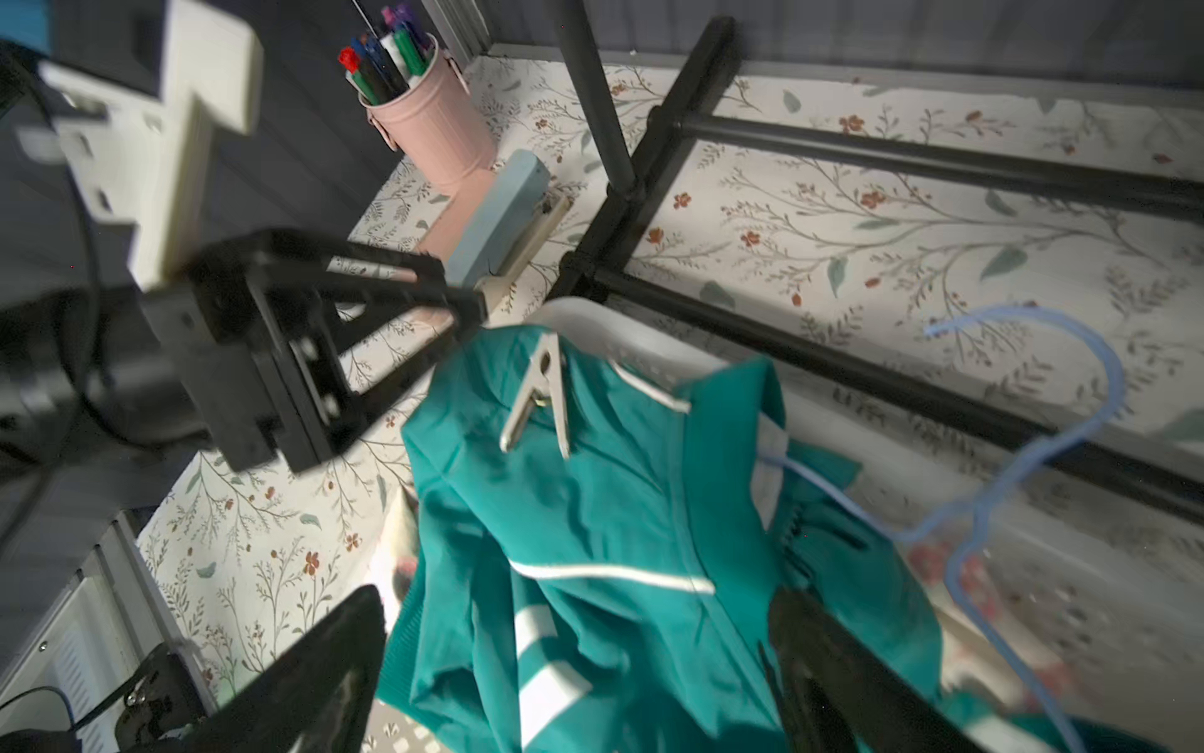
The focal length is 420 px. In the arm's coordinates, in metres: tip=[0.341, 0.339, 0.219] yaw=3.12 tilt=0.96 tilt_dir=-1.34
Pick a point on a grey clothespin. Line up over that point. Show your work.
Grey clothespin: at (540, 398)
Going straight down, the gripper lands at: (656, 602)
Offset right in the image ~ -0.047 m
Offset up in the image ~ 0.080 m
Image right, in the arm's axes = (cos(yaw), sin(yaw)) = (cos(3.12), sin(3.12)) = (-1.000, 0.022)
Image up, in the arm's axes = (-sin(yaw), cos(yaw)) = (-0.022, -1.000)
Move = offset right * image right + offset up * image up = -0.047 * (-1.000, 0.022) + 0.080 * (-0.022, -1.000) = (0.045, -0.081) m
Target = tip + move = (0.341, 0.339) + (0.045, -0.081) = (0.386, 0.258) m
Length of the move = sqrt(0.045**2 + (-0.081)**2) = 0.093 m
Lined up to begin with (within 0.02 m)? 0.093 >= 0.02, so no
